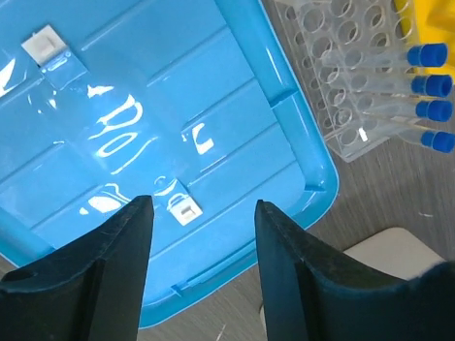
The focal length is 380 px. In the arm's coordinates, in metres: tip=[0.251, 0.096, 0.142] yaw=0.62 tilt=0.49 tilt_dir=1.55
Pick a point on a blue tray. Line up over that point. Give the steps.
Blue tray: at (174, 100)
Where the gripper would land: (149, 104)
Error right in the picture ≈ 0.017 m
Error up in the picture ≈ 0.001 m
Picture right, in the arm's axes = (cos(yaw), sin(yaw)) = (cos(0.62), sin(0.62)) = (0.814, 0.581)
Picture up, in the arm's axes = (-sin(yaw), cos(yaw)) = (-0.581, 0.814)
Move = error right · picture right + error up · picture up = 0.017 · (0.814, 0.581) + 0.001 · (-0.581, 0.814) = (0.013, 0.011) m
Goal = tip + move = (0.251, 0.096) + (0.013, 0.011) = (0.264, 0.107) m
Distance to move = √(0.013² + 0.011²) = 0.017 m
Lined up before moving (within 0.02 m)? 0.017 < 0.02, so yes
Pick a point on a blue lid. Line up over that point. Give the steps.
Blue lid: at (438, 109)
Where the gripper would land: (149, 104)
Error right in the picture ≈ 0.158 m
Error up in the picture ≈ 0.009 m
Picture right, in the arm's axes = (cos(yaw), sin(yaw)) = (cos(0.62), sin(0.62)) = (0.814, 0.581)
Picture up, in the arm's axes = (-sin(yaw), cos(yaw)) = (-0.581, 0.814)
Move = error right · picture right + error up · picture up = 0.158 · (0.814, 0.581) + 0.009 · (-0.581, 0.814) = (0.123, 0.099) m
Goal = tip + move = (0.251, 0.096) + (0.123, 0.099) = (0.374, 0.195) m
Distance to move = √(0.123² + 0.099²) = 0.158 m
Lined up before moving (within 0.02 m)? 0.158 ≥ 0.02, so no
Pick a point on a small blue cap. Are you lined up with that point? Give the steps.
Small blue cap: at (433, 54)
Where the gripper would land: (149, 104)
Error right in the picture ≈ 0.140 m
Error up in the picture ≈ 0.043 m
Picture right, in the arm's axes = (cos(yaw), sin(yaw)) = (cos(0.62), sin(0.62)) = (0.814, 0.581)
Picture up, in the arm's axes = (-sin(yaw), cos(yaw)) = (-0.581, 0.814)
Move = error right · picture right + error up · picture up = 0.140 · (0.814, 0.581) + 0.043 · (-0.581, 0.814) = (0.089, 0.116) m
Goal = tip + move = (0.251, 0.096) + (0.089, 0.116) = (0.340, 0.212) m
Distance to move = √(0.089² + 0.116²) = 0.146 m
Lined up (within 0.02 m)? 0.146 ≥ 0.02, so no
